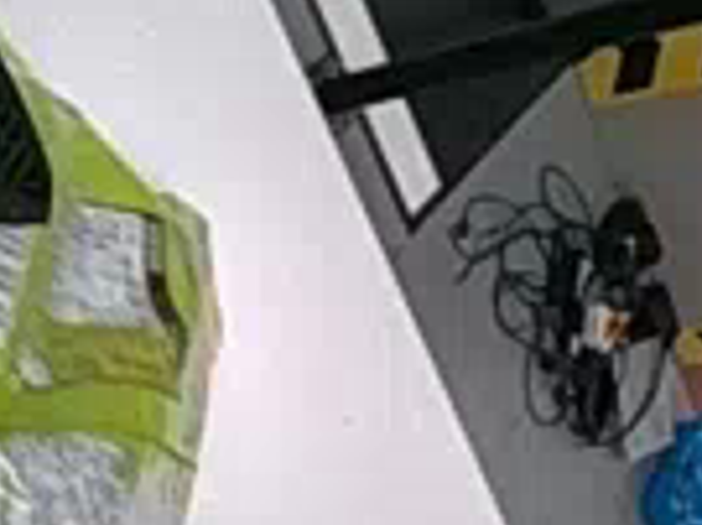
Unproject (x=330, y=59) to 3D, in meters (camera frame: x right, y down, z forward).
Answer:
(-0.026, -0.284, 1.650)

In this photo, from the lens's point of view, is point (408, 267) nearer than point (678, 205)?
Yes

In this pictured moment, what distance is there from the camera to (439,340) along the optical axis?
1779mm

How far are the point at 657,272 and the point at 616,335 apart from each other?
0.993 feet

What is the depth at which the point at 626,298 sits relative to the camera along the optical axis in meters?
2.181

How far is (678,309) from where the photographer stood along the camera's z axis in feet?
7.756

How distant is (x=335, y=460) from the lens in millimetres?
493

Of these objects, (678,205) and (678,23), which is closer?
(678,23)

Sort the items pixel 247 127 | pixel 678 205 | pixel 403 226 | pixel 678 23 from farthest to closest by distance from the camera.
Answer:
pixel 678 205, pixel 403 226, pixel 678 23, pixel 247 127

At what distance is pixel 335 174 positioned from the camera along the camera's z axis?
50.9cm

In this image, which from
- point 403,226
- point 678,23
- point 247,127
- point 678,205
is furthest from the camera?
point 678,205

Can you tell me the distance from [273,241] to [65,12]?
0.405 ft

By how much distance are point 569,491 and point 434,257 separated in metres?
0.574

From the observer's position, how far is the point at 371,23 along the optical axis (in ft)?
5.721

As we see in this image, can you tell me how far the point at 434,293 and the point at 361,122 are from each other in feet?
0.960

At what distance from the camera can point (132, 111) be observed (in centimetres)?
42.2

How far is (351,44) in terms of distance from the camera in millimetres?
1689

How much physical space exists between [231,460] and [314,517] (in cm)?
5.5

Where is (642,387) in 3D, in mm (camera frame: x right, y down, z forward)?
(580, 248, 2201)

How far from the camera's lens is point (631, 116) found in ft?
7.322

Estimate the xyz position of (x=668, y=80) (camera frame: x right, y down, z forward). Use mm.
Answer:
(600, -340, 2139)

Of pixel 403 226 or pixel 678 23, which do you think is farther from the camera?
pixel 403 226

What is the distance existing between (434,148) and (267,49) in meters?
1.360
